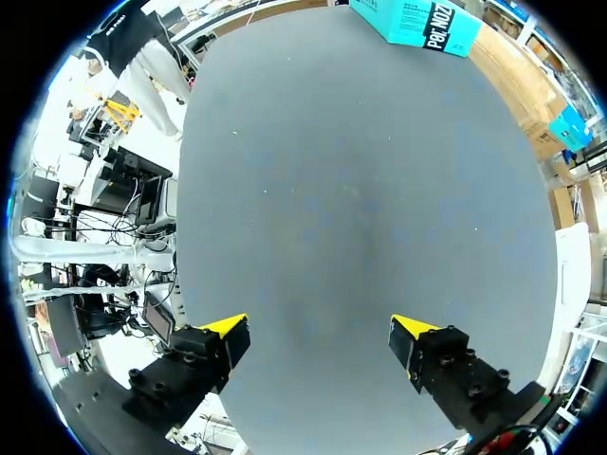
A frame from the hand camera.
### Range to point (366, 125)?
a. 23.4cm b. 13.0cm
a

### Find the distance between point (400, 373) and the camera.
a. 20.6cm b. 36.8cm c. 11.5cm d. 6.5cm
a

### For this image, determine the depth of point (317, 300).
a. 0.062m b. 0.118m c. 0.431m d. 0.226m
d

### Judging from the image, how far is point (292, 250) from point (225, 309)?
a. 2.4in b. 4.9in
b

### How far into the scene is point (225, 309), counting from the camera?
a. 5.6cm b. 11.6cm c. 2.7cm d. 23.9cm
d

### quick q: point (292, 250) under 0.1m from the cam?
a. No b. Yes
a

